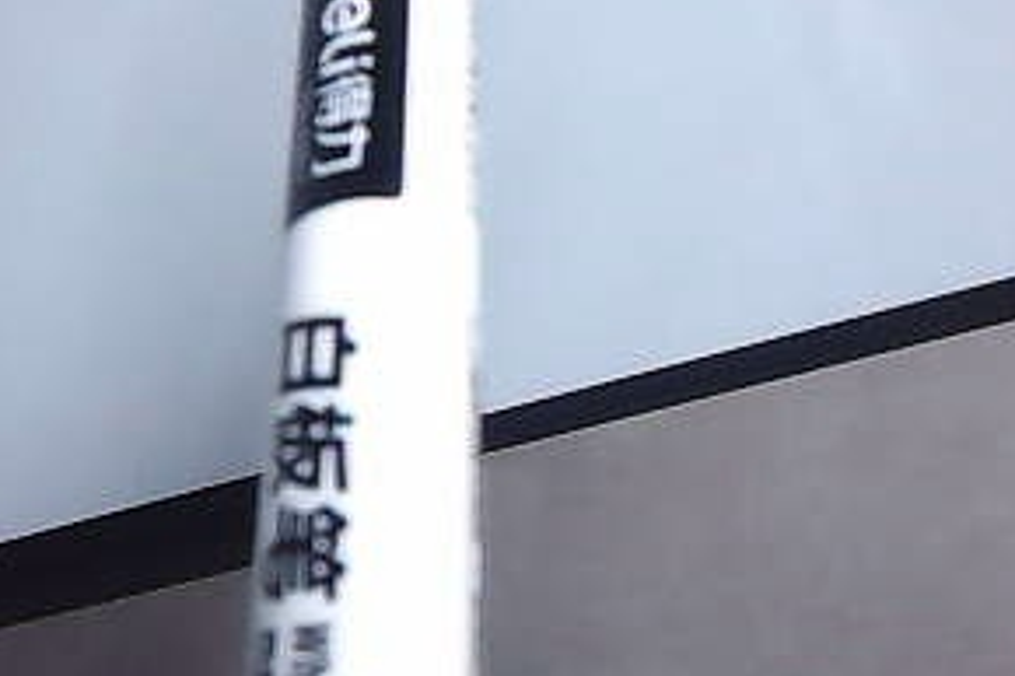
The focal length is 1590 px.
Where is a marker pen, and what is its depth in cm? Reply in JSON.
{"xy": [362, 373], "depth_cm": 10.9}
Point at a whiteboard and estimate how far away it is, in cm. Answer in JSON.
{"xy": [845, 19], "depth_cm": 42.0}
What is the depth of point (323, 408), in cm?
10.7
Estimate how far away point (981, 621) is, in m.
0.722
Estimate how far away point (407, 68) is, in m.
0.122
